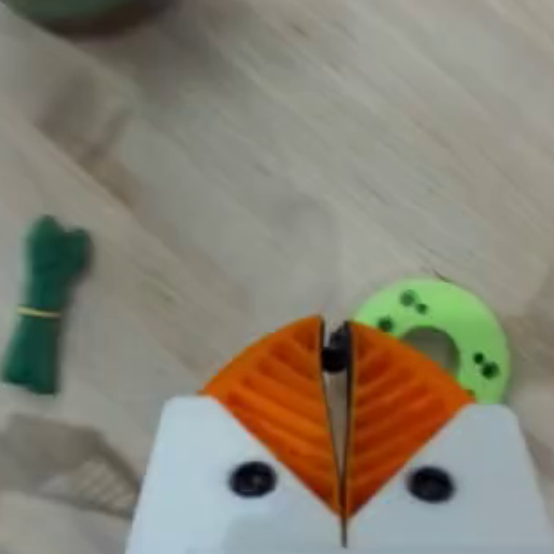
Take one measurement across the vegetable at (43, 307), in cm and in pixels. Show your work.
Actual span ≈ 9.3 cm
Edge pixels: (24, 387), (64, 225)
Span in pixels = √((64 - 24)² + (387 - 225)²) = 167 px
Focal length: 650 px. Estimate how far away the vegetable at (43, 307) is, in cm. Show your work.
Depth = focal length · actual span / span in pixels = 650 · 9.3 / 167 = 36.2 cm
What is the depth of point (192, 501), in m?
0.131
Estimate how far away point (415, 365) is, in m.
0.171
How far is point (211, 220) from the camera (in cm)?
38.2
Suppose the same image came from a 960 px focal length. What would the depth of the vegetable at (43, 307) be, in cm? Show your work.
Depth = focal length · actual span / span in pixels = 960 · 9.3 / 167 = 53.5 cm
